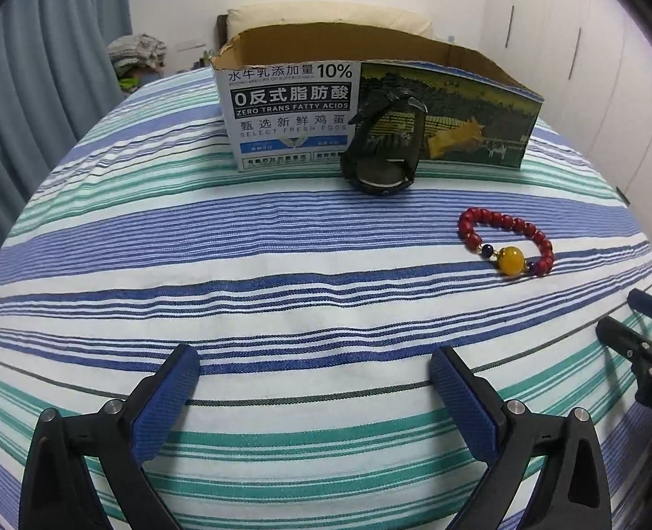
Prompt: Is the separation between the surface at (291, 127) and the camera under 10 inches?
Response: Yes

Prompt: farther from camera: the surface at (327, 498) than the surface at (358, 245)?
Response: No

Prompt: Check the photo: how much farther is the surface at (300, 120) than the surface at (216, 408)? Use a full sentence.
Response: Relative to the camera, the surface at (300, 120) is deeper than the surface at (216, 408) by 2.8 inches.

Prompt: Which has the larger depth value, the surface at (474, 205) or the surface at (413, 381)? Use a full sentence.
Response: Of the surface at (474, 205) and the surface at (413, 381), the more remote from the camera is the surface at (474, 205).

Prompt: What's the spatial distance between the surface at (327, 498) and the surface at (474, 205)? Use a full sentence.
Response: The surface at (327, 498) and the surface at (474, 205) sit about 7.8 inches from each other.

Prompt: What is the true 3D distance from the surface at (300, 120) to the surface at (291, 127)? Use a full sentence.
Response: The Euclidean distance from the surface at (300, 120) to the surface at (291, 127) measures 0.3 inches.

